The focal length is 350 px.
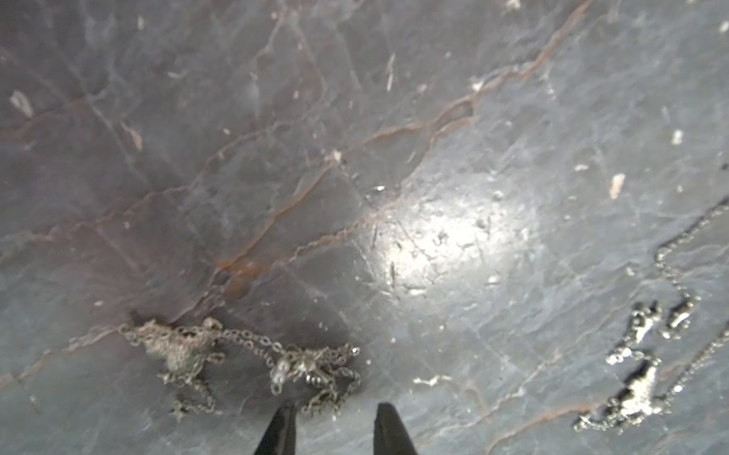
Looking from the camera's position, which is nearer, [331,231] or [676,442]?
[331,231]

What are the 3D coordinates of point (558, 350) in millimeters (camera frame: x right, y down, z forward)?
(61, 36, 117)

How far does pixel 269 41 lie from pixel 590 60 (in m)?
0.077

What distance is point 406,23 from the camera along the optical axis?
8.0 cm

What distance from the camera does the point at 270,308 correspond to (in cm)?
9.2

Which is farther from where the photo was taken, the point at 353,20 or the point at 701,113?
the point at 701,113

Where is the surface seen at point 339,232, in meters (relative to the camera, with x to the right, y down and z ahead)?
(-0.007, 0.001, 0.090)

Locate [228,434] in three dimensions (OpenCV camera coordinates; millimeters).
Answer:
(-41, 58, 101)

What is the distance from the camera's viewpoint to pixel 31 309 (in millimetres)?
79

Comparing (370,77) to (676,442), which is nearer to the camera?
(370,77)

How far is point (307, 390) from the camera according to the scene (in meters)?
0.103

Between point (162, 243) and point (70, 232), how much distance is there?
0.067 ft

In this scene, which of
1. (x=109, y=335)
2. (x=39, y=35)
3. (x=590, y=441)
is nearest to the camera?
(x=39, y=35)

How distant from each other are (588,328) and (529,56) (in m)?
0.080

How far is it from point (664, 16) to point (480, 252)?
0.222 feet

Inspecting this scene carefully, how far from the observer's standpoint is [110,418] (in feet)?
0.301

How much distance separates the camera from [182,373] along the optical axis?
92 millimetres

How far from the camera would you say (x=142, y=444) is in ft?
0.316

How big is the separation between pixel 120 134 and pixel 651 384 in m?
0.173

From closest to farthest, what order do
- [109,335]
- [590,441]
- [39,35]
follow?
[39,35]
[109,335]
[590,441]

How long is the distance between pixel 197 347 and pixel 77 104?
0.061 m

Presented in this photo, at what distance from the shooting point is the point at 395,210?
0.092 m

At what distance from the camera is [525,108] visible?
0.300 ft
